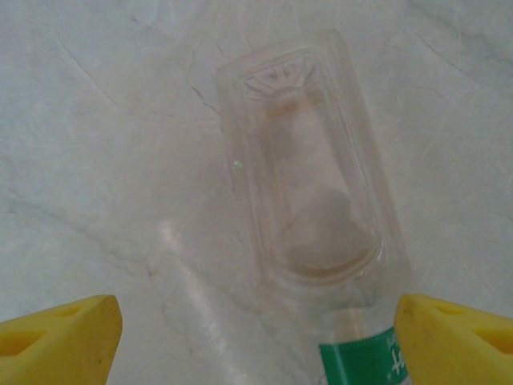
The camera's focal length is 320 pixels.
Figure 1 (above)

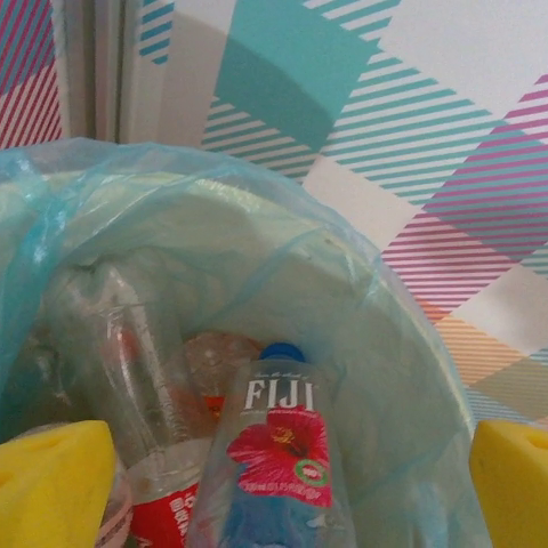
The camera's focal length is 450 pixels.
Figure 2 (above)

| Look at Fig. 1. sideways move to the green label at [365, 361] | Right: 1.5 inches. |
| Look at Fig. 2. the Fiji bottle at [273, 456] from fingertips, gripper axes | Left: 0.3 inches, down: 2.6 inches, forward: 2.2 inches. |
